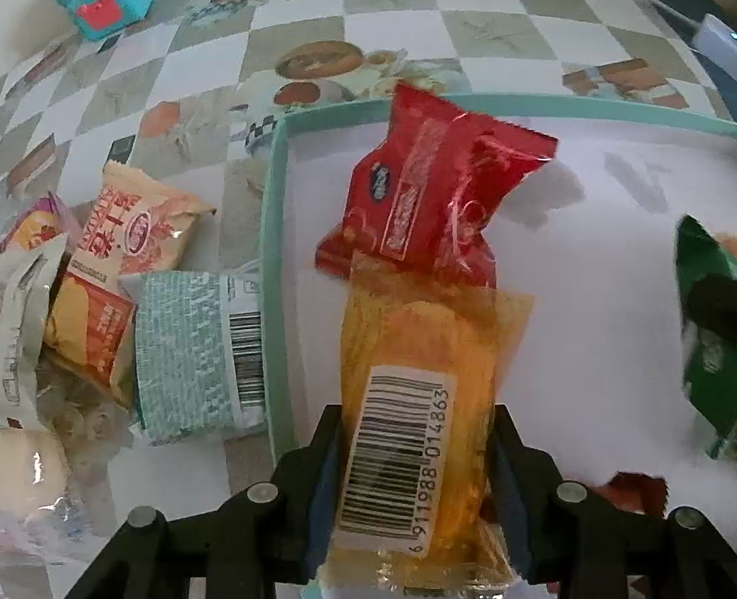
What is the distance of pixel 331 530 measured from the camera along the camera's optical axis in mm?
85

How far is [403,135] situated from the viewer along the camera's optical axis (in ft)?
0.444

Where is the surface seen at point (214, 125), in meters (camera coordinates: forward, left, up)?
(0.206, 0.089, 0.098)

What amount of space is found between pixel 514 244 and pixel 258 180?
0.125m

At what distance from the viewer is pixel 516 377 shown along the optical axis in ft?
0.497

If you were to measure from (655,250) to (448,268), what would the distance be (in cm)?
12.1

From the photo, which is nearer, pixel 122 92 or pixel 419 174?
pixel 419 174

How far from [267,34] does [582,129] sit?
21.1 cm

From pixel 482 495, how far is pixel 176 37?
34.8 centimetres

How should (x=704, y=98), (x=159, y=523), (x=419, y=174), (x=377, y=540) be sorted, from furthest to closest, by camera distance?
(x=704, y=98) → (x=419, y=174) → (x=377, y=540) → (x=159, y=523)

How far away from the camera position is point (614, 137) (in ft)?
0.604

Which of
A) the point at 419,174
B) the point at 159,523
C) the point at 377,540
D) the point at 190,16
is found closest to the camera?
the point at 159,523

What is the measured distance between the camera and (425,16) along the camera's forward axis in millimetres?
228

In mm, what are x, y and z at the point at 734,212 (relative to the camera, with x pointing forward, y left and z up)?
(169, -219, 56)

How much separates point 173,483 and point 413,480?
117 millimetres

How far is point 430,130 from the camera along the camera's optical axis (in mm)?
132

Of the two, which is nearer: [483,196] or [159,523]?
[159,523]

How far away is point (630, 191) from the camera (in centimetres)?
17.6

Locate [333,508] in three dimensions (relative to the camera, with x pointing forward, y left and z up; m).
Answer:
(0.089, 0.009, -0.050)

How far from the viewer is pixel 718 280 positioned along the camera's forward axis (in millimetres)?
96

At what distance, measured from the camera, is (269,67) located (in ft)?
0.718

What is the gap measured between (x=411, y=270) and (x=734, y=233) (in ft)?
0.668

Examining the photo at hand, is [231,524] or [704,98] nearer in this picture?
[231,524]
